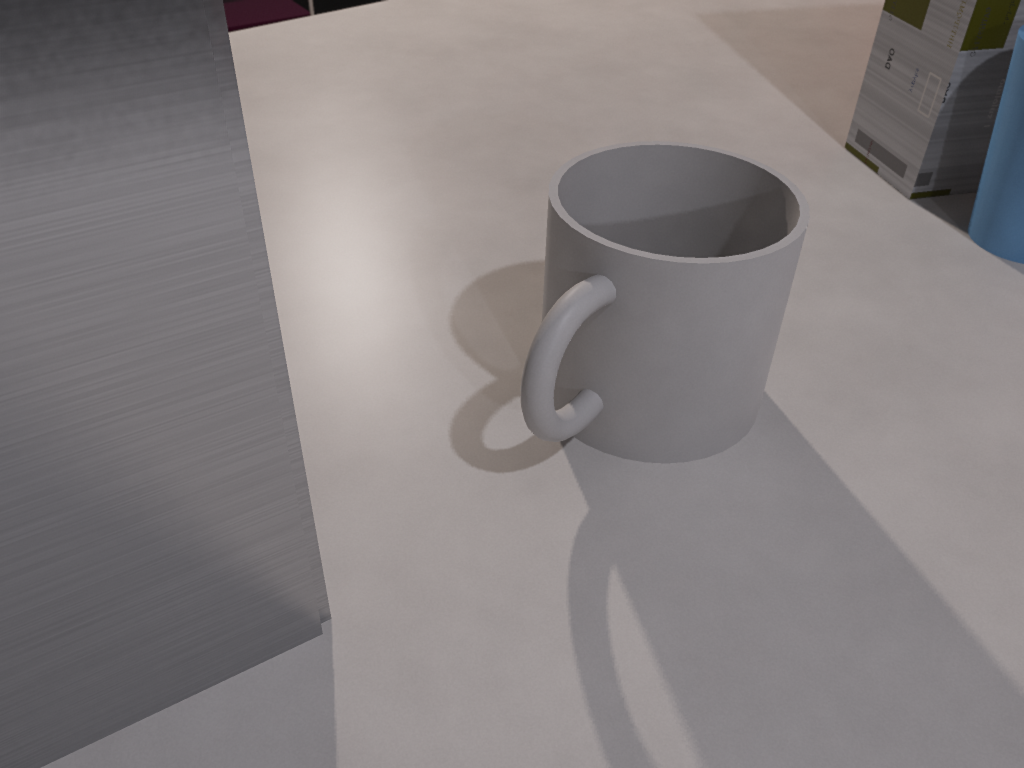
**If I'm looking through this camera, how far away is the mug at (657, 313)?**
26.6 centimeters

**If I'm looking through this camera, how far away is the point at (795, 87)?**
58.0 centimeters

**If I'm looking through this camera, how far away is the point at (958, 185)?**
46.2 centimeters

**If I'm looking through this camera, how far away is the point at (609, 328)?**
27.6 centimeters

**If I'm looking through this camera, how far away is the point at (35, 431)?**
16.6 centimeters

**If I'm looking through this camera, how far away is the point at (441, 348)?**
35.2 centimeters

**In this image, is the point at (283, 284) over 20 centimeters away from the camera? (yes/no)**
yes

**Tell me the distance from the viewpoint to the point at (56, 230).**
14.8 centimeters

